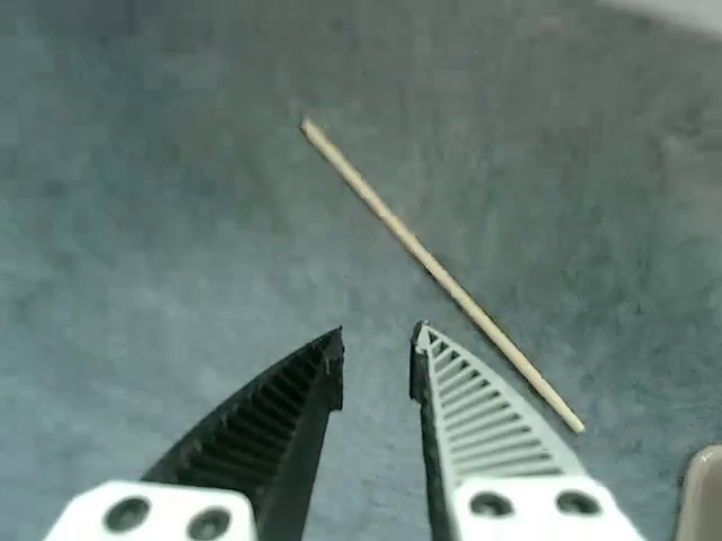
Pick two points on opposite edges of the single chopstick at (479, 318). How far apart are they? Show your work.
Physical size ≈ 19.6 cm
Opposite edges: (302, 122), (582, 431)
Apparent size = sqrt((582 - 302)^2 + (431 - 122)^2) = 417 px
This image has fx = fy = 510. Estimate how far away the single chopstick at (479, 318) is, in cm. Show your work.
Distance = focal length * physical size / apparent size = 510 * 19.6 / 417 = 24.0 cm
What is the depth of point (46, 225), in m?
0.241
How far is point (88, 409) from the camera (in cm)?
21.9
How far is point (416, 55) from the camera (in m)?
0.280
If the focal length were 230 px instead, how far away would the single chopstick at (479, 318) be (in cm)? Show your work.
Distance = focal length * physical size / apparent size = 230 * 19.6 / 417 = 10.8 cm
